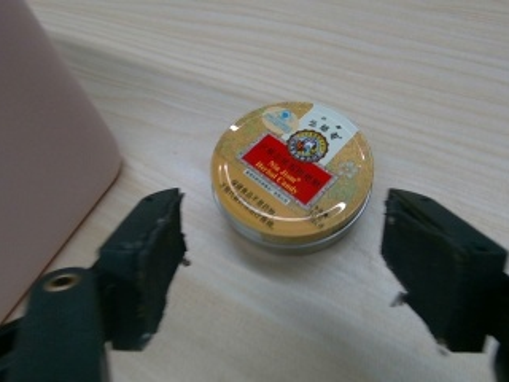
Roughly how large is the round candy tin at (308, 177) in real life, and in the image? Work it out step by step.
Actual span ≈ 6.6 cm
Edge pixels: (212, 177), (371, 177)
Span in pixels = 371 - 212 = 159 px
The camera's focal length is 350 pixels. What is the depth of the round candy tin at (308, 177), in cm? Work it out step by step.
Distance from the camera = focal length · actual span / span in pixels = 350 · 6.6 / 159 = 14.5 cm
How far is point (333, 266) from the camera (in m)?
0.147
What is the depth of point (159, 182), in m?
0.179
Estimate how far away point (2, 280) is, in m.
0.137
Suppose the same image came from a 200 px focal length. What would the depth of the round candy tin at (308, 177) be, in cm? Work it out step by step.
Distance from the camera = focal length · actual span / span in pixels = 200 · 6.6 / 159 = 8.3 cm
